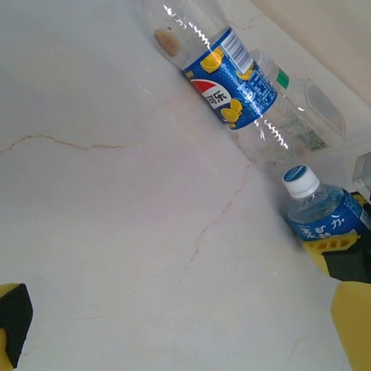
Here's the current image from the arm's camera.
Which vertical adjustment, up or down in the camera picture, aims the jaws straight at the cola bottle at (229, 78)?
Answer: up
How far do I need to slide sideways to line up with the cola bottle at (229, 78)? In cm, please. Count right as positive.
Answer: 4.5
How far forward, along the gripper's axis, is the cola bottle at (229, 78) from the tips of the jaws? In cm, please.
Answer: 21.4
